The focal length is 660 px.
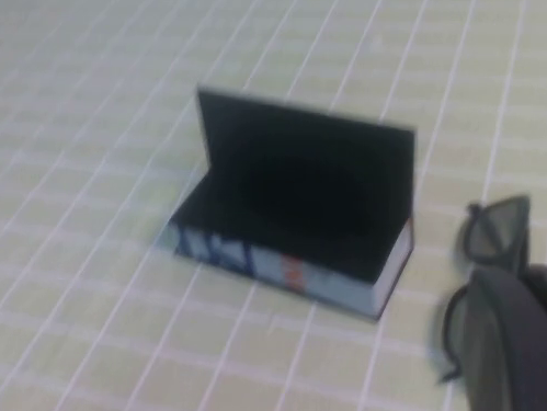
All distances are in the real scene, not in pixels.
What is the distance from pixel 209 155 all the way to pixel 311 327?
0.491 ft

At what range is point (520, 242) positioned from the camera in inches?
18.19

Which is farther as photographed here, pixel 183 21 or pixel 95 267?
pixel 183 21

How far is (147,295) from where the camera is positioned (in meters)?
0.511

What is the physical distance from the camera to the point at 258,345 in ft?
1.510

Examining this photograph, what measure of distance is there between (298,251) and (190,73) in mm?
333

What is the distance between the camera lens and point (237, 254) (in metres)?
0.487

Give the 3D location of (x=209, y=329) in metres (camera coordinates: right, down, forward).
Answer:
(-0.046, 0.089, 0.478)

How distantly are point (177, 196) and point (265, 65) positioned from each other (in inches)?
7.80

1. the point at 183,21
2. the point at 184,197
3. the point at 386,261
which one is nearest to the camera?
the point at 386,261

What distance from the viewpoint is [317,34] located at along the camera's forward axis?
0.722 m

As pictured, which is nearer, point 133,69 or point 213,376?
point 213,376

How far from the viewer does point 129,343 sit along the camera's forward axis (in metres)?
0.482

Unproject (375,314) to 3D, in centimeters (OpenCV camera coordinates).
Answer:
(6.8, 7.2, 44.6)

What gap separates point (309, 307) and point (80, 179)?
0.910ft

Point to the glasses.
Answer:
(488, 250)

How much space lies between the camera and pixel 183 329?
18.99 inches

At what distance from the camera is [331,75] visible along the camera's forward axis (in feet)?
2.178
